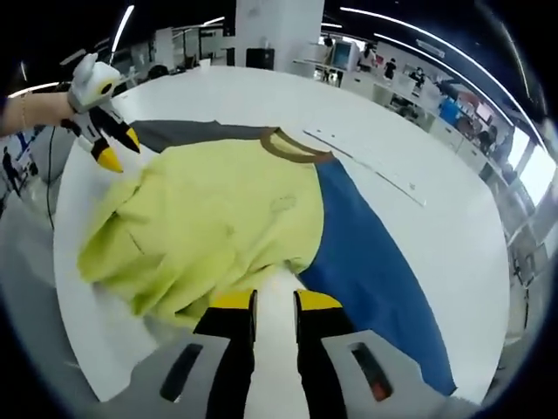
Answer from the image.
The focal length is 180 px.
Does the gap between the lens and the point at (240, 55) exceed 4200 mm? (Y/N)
N
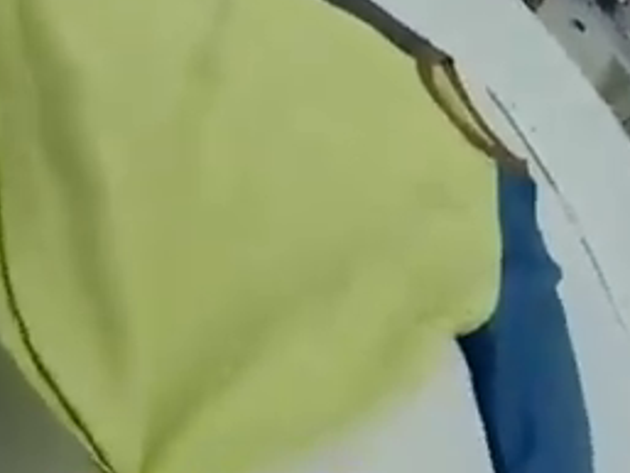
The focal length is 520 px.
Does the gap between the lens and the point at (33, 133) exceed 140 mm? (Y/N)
Y
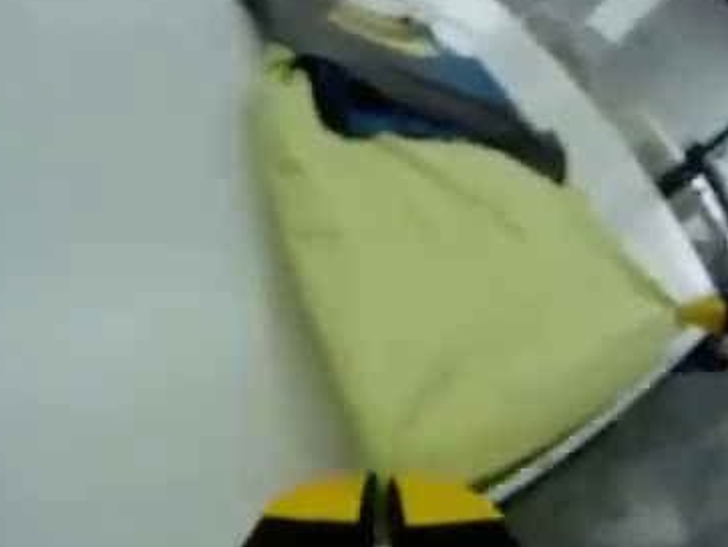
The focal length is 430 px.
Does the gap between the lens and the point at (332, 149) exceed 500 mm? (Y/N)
N
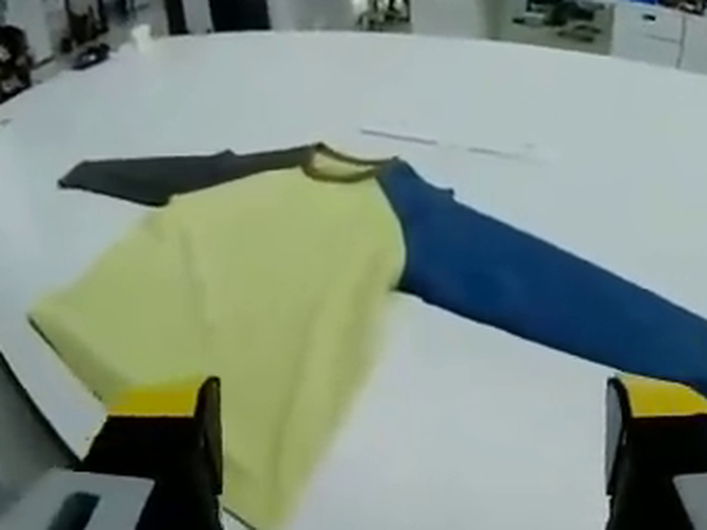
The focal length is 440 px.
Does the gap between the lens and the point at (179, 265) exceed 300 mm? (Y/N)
Y
